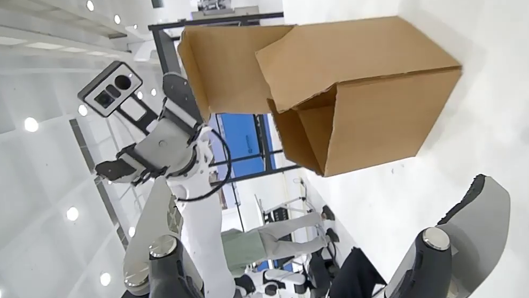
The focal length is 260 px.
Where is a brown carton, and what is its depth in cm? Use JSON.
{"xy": [354, 93], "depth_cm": 13.9}
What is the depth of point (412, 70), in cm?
14.1
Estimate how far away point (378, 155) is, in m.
0.192
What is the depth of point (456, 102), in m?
0.157
